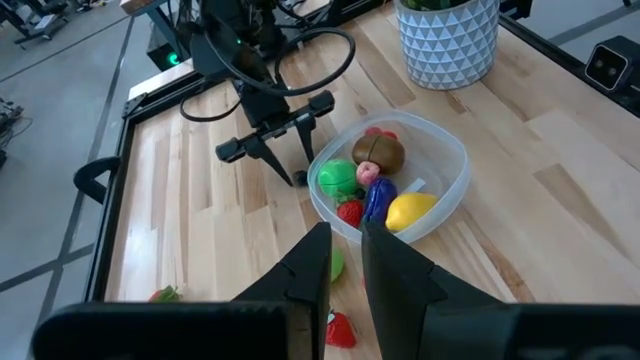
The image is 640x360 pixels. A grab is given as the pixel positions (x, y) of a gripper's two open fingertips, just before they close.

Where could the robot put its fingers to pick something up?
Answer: [[436, 191], [481, 201]]

